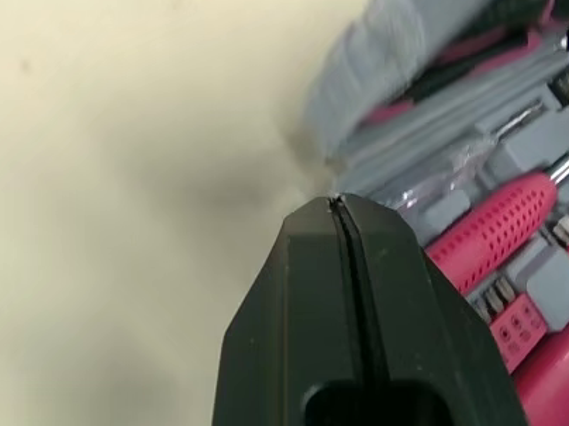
Q: what is distance of the spot at x=562, y=107 to the camera
A: Approximately 8.3 inches.
Q: The spot at x=500, y=193 — depth?
A: It's roughly 7.1 inches from the lens.
Q: Depth check: which is nearer the camera, the spot at x=331, y=243 or the spot at x=568, y=101?
A: The spot at x=331, y=243 is closer to the camera.
